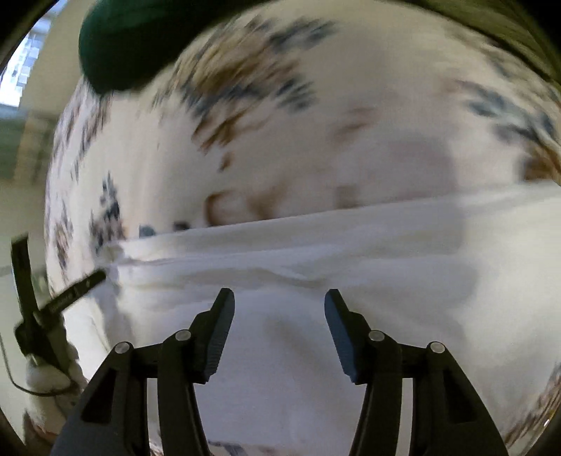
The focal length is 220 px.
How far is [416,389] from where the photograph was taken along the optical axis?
56mm

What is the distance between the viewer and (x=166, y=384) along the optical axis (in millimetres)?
54

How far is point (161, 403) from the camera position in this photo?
45 mm

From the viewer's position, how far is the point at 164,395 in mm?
49

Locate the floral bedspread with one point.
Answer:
(315, 122)
